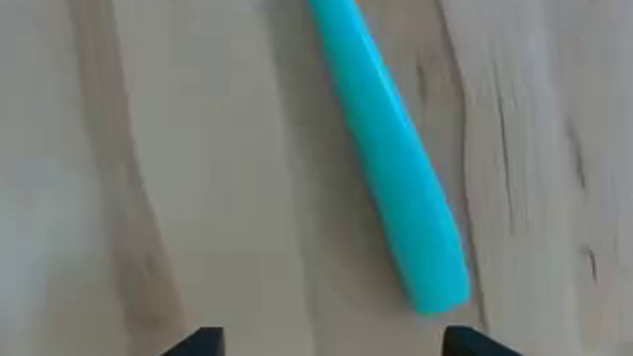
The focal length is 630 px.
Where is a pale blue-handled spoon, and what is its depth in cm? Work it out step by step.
Position in the image: (405, 189)
Endpoints: (344, 119), (400, 98)
Span in pixels = sqrt((400 - 344)^2 + (119 - 98)^2) = 60 px
True span: about 1.7 cm
Distance from the camera = focal length * true span / span in pixels = 630 * 1.7 / 60 = 17.9 cm
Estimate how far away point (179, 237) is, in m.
0.185
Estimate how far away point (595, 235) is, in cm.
20.3
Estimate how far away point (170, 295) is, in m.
0.185
